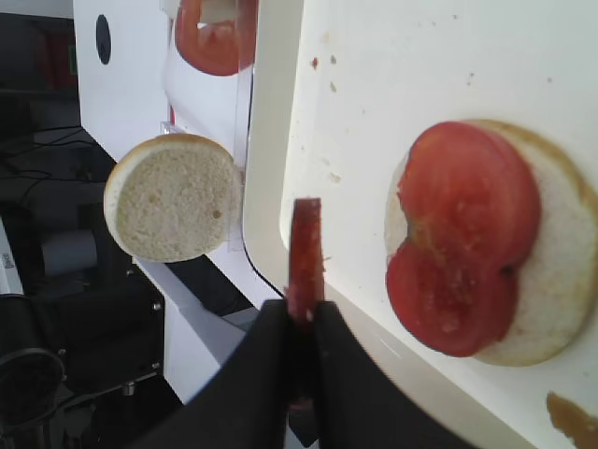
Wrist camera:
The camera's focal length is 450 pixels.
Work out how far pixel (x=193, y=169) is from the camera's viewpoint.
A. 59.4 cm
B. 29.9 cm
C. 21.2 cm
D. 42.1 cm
B
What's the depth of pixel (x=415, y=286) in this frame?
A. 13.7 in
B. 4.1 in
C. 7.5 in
C
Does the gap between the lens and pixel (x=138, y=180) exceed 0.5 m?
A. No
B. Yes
A
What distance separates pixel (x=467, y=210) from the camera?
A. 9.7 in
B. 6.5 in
B
